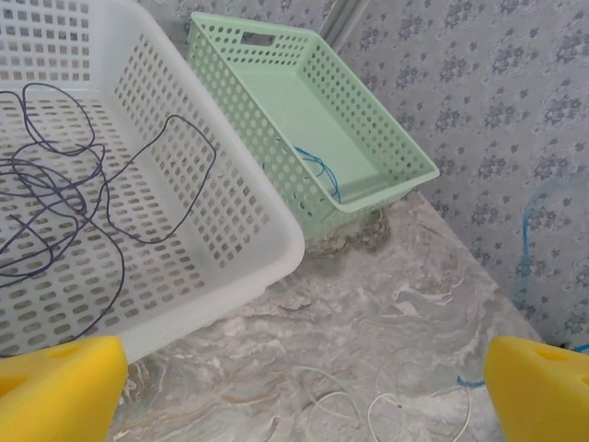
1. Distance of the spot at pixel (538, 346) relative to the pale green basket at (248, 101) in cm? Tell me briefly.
About 40.0 cm apart.
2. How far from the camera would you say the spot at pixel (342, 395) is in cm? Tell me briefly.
The camera is 34.7 cm from the spot at pixel (342, 395).
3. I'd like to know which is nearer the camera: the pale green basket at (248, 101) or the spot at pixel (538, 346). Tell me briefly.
Looks like the spot at pixel (538, 346).
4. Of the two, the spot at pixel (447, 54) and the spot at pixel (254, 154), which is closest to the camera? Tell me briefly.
The spot at pixel (254, 154) is the nearer one.
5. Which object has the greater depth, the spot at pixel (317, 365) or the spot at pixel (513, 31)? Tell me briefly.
The spot at pixel (513, 31) is farther.
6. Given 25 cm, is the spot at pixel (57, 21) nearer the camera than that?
no
